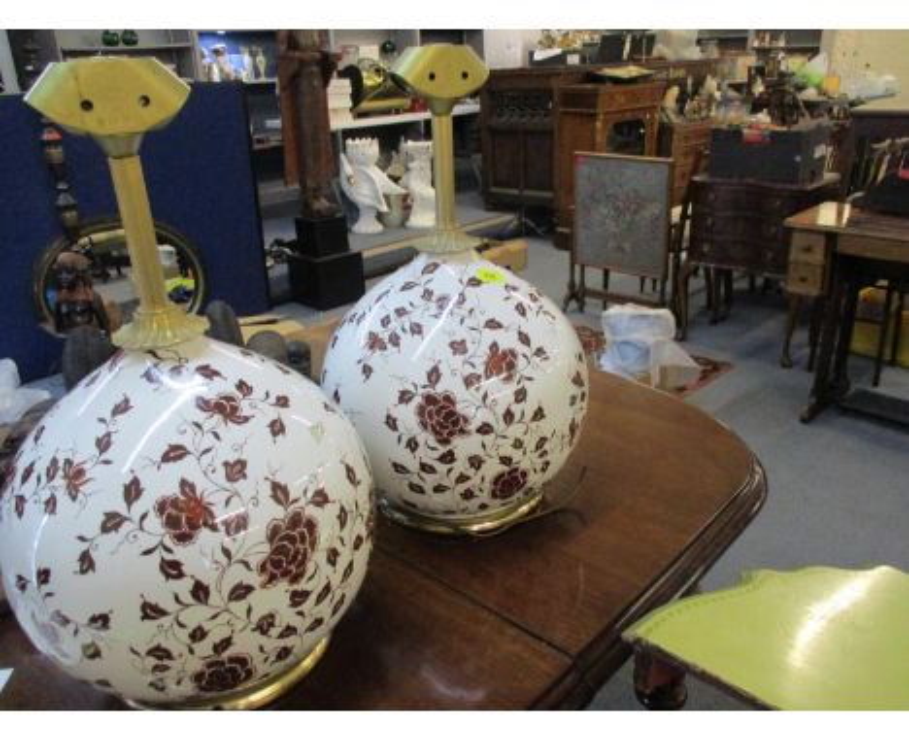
> In this image, is the white object on shelf at (x=366, y=183) narrower than 0.16m?
nope
> Estimate the physical length of the white object on shelf at (x=366, y=183) from the picture. Use m. Tell me briefly.
Tip to tip, the white object on shelf at (x=366, y=183) measures about 0.37m.
> Work out how far the white object on shelf at (x=366, y=183) is from the camera's viewpoint. Use m. Tell me briefly.
The white object on shelf at (x=366, y=183) is at a depth of 4.56m.
